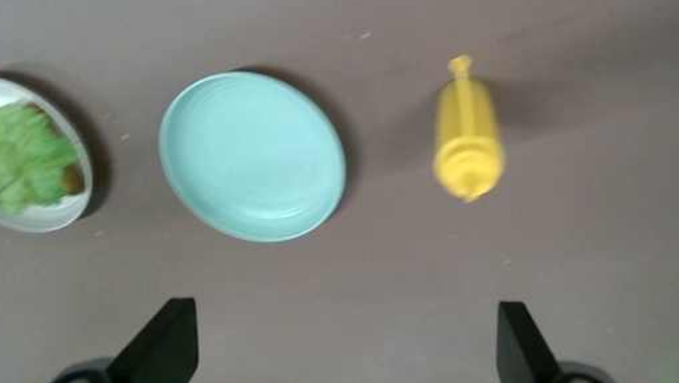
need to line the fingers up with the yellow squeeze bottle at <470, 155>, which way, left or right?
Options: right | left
right
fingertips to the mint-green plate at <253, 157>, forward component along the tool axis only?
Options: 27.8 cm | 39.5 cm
39.5 cm
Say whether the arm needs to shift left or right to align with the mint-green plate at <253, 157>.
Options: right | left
left
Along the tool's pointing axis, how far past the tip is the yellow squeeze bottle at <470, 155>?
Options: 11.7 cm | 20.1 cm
20.1 cm
